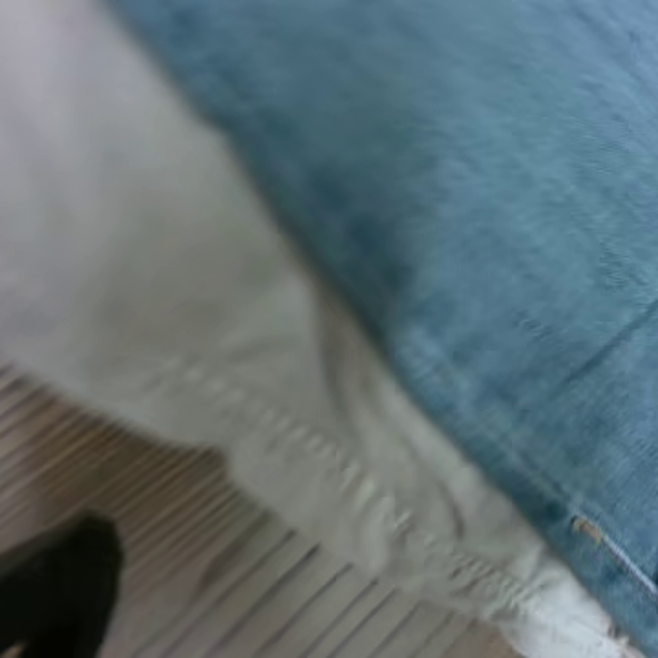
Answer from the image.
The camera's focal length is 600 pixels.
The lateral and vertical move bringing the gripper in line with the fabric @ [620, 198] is 5.9 centimeters to the right and 3.8 centimeters up.
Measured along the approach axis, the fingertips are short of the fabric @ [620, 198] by 8.0 centimeters.
